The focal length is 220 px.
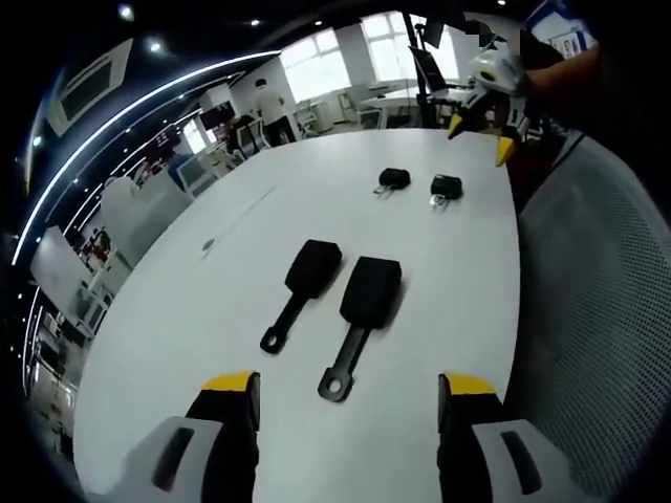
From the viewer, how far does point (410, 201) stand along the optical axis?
343 millimetres

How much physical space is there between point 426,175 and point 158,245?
0.85 metres

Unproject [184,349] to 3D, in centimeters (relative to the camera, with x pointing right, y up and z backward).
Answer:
(-25.1, -12.8, -26.3)

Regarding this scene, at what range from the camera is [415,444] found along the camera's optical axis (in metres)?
0.14

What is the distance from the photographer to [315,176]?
0.51 meters

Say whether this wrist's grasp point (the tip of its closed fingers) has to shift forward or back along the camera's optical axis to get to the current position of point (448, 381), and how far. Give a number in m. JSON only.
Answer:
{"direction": "back", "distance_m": 0.025}

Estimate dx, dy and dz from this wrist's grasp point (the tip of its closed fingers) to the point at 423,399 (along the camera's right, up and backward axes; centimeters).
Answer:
(6.4, -5.7, -4.6)

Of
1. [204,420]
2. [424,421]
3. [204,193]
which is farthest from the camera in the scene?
[204,193]

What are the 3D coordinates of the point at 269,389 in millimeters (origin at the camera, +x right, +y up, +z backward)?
(-80, -129, -201)

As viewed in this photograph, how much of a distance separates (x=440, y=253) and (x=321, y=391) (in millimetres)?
210

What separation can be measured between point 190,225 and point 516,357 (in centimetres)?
81.4

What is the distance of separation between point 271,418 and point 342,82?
4.49 meters

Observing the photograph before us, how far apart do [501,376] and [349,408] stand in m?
0.14

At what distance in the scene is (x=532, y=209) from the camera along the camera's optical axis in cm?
24.0

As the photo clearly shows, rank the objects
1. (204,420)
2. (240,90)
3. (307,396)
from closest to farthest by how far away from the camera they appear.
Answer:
(204,420) < (307,396) < (240,90)

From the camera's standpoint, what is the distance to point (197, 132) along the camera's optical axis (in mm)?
3023

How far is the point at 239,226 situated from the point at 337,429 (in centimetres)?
43.2

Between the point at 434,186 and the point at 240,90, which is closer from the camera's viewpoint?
the point at 434,186

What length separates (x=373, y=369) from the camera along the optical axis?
193 mm

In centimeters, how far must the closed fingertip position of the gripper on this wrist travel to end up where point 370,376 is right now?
8.8

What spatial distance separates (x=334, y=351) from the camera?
0.21 m

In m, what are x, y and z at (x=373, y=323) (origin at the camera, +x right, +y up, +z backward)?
(0.027, -0.053, -0.207)

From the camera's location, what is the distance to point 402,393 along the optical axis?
0.17 meters

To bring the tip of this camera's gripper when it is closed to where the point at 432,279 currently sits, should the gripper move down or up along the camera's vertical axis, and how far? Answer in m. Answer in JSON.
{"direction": "up", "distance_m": 0.045}

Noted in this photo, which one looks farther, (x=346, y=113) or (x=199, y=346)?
(x=346, y=113)

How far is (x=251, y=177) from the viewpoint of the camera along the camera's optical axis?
0.67 metres

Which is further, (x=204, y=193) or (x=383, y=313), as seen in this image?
(x=204, y=193)
